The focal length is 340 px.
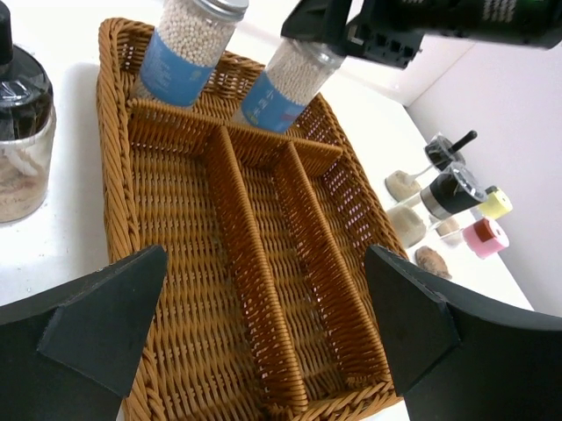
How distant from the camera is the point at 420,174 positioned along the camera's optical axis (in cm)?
53.6

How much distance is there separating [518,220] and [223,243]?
686 millimetres

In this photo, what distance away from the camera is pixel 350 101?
2.288ft

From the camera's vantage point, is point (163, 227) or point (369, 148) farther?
point (369, 148)

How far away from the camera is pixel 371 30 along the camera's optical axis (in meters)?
0.25

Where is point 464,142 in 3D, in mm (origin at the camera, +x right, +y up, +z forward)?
(279, 107, 500)

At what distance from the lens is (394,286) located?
0.11 meters

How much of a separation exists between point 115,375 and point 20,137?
151 mm

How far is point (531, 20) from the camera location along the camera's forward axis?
18.6cm

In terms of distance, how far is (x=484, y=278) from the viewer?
58.7 cm

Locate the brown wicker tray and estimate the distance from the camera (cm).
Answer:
(118, 202), 22.3 cm

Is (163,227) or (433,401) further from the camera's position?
(163,227)

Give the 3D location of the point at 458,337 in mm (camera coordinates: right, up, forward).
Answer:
(39, -26, 73)

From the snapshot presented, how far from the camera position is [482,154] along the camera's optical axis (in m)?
0.77

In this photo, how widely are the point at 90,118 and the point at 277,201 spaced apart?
20.5 cm

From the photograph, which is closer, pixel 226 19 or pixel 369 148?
pixel 226 19

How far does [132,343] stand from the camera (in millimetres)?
118

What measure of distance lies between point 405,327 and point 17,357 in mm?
98
